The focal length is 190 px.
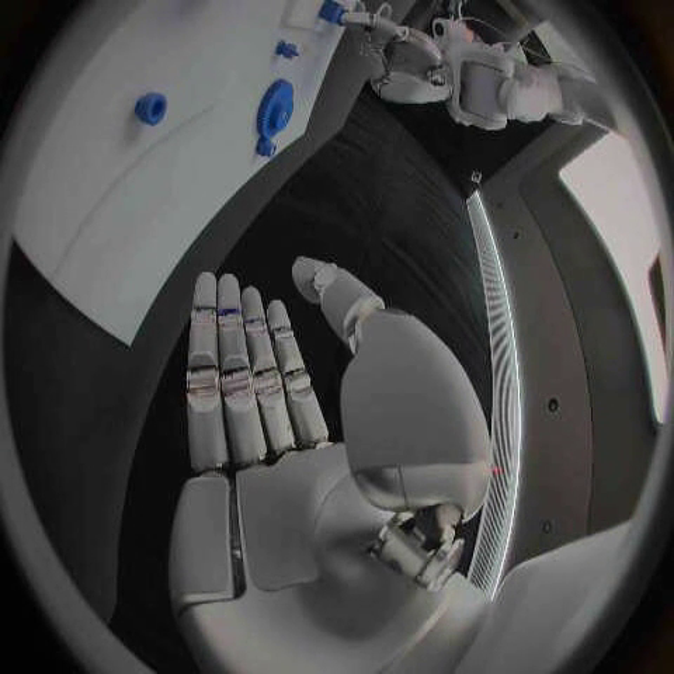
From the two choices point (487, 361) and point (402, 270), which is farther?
point (487, 361)

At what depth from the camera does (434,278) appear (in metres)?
1.093

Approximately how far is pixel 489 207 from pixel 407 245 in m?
1.973

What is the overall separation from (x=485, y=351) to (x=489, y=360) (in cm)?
9.6

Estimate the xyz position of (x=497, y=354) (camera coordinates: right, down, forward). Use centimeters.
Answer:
(144.0, 14.1, 129.2)

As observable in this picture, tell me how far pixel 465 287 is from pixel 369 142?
1.231 m

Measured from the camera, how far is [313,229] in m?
0.774

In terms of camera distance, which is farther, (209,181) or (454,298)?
(454,298)

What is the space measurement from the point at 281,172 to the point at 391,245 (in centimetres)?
75.9

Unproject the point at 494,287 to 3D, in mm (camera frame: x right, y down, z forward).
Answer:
(1659, -392, 1510)

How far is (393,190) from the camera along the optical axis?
3.781 ft

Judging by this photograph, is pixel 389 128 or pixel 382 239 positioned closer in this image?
pixel 382 239

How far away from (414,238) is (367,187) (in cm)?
39.8

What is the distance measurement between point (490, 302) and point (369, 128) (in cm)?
177.8

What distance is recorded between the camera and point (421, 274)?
3.392ft

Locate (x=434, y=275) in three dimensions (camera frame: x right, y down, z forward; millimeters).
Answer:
(650, -304, 1100)

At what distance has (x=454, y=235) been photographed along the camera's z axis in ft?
4.844

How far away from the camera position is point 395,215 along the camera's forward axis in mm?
1069

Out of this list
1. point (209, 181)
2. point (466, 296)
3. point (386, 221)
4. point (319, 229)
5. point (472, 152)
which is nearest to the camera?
point (209, 181)

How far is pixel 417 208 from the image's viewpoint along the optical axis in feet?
4.082

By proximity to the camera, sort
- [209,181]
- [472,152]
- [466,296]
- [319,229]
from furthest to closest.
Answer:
1. [472,152]
2. [466,296]
3. [319,229]
4. [209,181]

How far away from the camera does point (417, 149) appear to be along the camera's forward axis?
1.744 metres

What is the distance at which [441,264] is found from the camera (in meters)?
1.188
